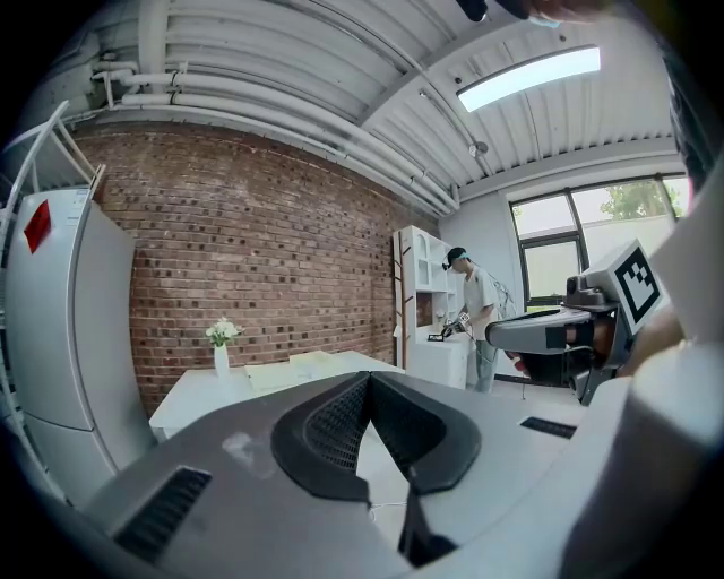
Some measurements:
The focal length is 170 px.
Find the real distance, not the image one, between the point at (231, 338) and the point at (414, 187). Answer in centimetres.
About 227.8 centimetres, straight-line.
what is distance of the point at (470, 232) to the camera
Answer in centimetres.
The depth is 226.4 centimetres.
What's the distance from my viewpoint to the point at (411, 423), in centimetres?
The depth is 6.4 centimetres.
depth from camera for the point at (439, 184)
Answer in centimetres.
Roughly 218.1 centimetres.
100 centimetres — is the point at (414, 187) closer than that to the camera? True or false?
false
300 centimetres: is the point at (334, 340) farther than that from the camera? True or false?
false
